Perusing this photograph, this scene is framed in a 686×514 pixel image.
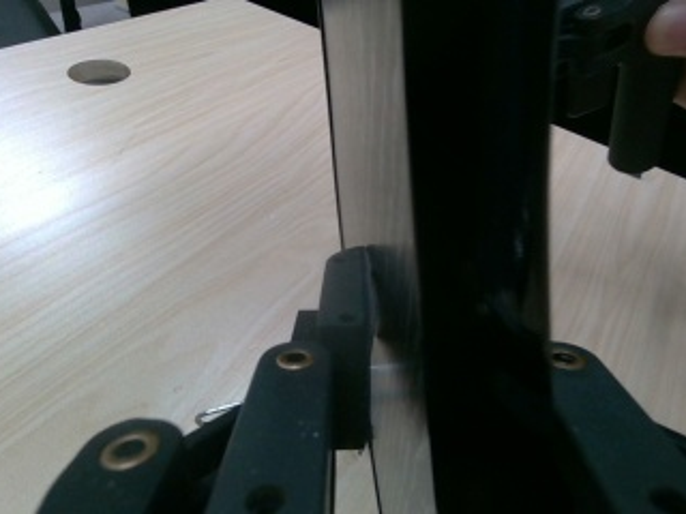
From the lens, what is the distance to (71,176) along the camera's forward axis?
311 mm

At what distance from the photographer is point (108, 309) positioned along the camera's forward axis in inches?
9.54

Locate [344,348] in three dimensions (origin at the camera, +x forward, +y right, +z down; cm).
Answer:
(8.0, 0.0, 1.6)

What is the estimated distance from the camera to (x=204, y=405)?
8.38 inches

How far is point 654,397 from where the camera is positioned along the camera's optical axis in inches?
9.74

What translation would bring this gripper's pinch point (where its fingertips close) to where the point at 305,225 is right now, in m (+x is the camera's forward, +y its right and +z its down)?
(0.196, -0.038, -0.022)

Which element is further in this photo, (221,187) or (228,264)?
(221,187)

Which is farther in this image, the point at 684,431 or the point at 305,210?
the point at 305,210

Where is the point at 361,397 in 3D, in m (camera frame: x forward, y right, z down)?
(0.078, 0.003, 0.024)

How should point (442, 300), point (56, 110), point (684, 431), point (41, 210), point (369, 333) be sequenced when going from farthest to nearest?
point (56, 110) → point (41, 210) → point (684, 431) → point (369, 333) → point (442, 300)

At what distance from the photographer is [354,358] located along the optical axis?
0.08m

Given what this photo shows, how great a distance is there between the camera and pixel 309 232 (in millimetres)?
304

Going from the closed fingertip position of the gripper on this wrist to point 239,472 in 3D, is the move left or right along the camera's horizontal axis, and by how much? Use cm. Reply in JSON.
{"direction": "left", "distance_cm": 2.5}

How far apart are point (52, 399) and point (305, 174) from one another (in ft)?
0.69

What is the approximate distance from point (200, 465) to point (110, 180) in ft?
0.95

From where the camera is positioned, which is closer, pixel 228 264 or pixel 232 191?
pixel 228 264

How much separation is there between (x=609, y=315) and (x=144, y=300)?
0.903 feet

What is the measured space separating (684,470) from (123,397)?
0.21 metres

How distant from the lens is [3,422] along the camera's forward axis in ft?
0.65

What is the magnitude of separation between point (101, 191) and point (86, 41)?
238 mm

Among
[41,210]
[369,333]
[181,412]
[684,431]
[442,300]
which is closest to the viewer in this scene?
[442,300]

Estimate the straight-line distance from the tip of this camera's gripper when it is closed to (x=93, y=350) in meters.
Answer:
0.18

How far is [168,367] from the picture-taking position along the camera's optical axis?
0.736 ft

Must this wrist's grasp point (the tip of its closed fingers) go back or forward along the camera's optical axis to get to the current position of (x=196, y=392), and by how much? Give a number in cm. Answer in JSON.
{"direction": "forward", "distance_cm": 10.6}

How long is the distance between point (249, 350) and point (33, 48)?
0.38m

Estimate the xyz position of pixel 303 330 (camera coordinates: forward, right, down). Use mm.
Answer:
(89, -7, 14)

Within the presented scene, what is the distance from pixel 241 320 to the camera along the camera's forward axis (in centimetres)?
24.9
